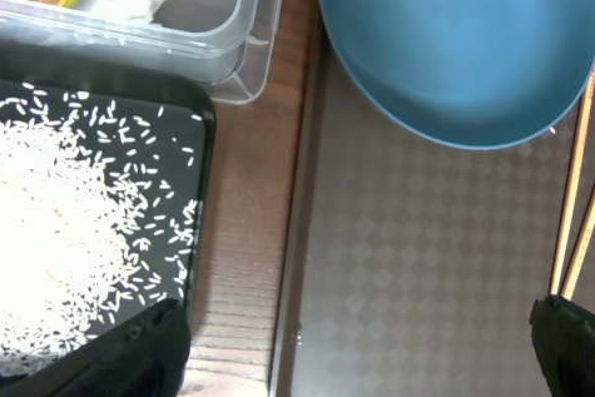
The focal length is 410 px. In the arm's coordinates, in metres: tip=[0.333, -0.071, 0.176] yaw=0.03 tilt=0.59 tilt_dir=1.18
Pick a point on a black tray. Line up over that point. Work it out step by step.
Black tray: pixel (8, 65)
Going straight down, the gripper lands at: (282, 245)
Gap right in the picture ≈ -0.158 m
Gap up in the picture ≈ 0.103 m
Picture right, in the arm's axes = (cos(yaw), sin(yaw)) = (cos(0.03), sin(0.03)) = (1.000, 0.030)
Picture up, in the arm's axes = (-sin(yaw), cos(yaw)) = (-0.030, 1.000)
Move = gap right × picture right + gap up × picture up = -0.158 × (1.000, 0.030) + 0.103 × (-0.030, 1.000) = (-0.161, 0.098) m
New position = tip + move = (0.333, -0.071) + (-0.161, 0.098) = (0.172, 0.027) m
Length of the move = √((-0.161)² + 0.098²) = 0.188 m
Lined up before the move (within 0.02 m)? 0.188 ≥ 0.02, so no
